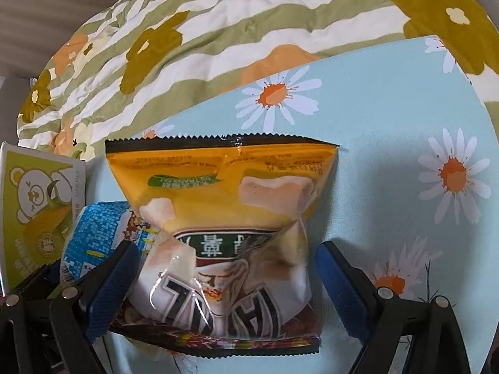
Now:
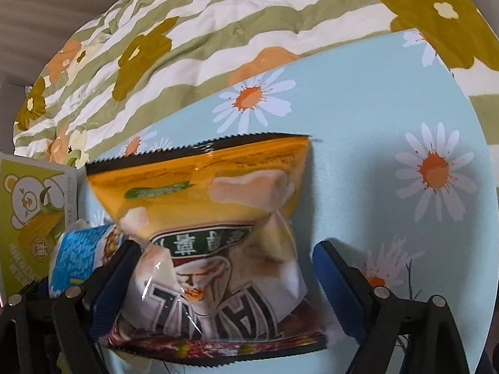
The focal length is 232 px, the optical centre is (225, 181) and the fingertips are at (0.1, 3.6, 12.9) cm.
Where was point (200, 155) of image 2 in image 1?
[227, 148]
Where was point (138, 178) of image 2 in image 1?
[161, 163]
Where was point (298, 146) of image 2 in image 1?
[325, 154]
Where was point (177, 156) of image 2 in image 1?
[203, 145]
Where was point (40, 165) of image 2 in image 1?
[47, 157]
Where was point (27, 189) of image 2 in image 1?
[34, 182]
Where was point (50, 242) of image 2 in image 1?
[57, 238]
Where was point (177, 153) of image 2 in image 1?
[203, 142]
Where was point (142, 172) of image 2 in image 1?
[166, 157]
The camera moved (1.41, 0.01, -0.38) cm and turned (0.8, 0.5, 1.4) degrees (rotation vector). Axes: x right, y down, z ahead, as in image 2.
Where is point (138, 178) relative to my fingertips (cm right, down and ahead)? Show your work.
Same point in image 1: (161, 163)
Lens distortion: too large to triangulate
Depth ≈ 11.0 cm
Right of the camera ≈ -4.4 cm
Down from the camera ≈ -0.1 cm
Offset = (right, down, depth) - fingertips = (-4.4, -0.1, 11.0) - (0.1, 3.6, 12.9) = (-4.5, -3.7, -1.9) cm
Is that point where the fingertips would close? no
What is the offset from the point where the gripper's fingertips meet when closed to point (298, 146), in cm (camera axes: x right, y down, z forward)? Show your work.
Same point in image 1: (325, 154)
Lens distortion: too large to triangulate
Depth ≈ 11.5 cm
Right of the camera ≈ 3.8 cm
Down from the camera ≈ -1.8 cm
Offset = (right, down, depth) - fingertips = (3.8, -1.8, 11.5) - (0.1, 3.6, 12.9) = (3.7, -5.4, -1.4) cm
Is that point where the fingertips would close? no
